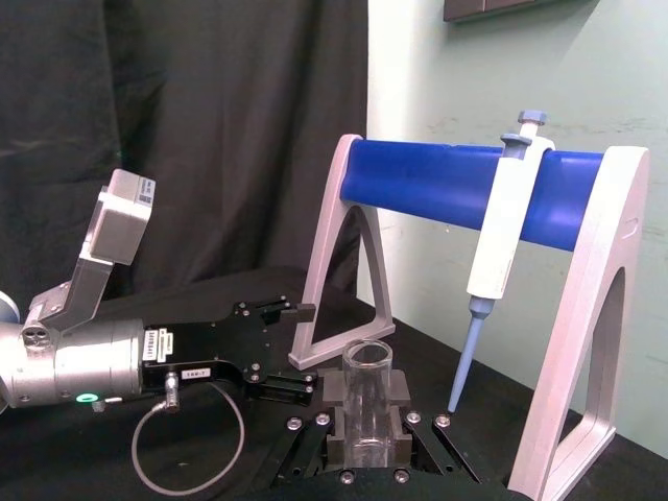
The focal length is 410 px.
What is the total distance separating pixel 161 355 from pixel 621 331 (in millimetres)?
363

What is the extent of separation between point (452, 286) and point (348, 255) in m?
0.254

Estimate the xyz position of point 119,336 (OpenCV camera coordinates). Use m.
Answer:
(-0.157, 0.063, 0.301)

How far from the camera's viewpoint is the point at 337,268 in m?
0.991

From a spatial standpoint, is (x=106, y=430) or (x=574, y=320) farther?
(x=106, y=430)

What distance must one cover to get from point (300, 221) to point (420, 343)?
0.410m

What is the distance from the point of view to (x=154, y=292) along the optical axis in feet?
2.380

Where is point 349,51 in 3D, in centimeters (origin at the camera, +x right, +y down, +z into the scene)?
(3.2, -39.5, 80.9)

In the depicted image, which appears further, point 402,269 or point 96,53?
point 402,269

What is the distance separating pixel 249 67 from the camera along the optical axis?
2.406ft

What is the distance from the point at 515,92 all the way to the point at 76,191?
754mm

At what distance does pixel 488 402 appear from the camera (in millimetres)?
458

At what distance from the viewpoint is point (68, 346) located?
11.17 inches

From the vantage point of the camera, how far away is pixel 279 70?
0.744 m

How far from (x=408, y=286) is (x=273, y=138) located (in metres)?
0.515

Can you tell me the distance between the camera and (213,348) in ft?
1.077

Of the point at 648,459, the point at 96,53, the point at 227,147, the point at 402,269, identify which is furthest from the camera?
the point at 402,269

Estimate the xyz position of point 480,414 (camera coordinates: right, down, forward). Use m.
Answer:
(0.159, 0.176, 0.440)

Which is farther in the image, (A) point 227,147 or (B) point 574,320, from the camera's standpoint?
(A) point 227,147

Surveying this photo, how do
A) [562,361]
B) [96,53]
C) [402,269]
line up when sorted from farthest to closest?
[402,269] → [96,53] → [562,361]

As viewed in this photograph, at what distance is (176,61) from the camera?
691mm

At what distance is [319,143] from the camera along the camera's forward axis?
2.768ft

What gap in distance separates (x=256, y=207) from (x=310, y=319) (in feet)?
1.483
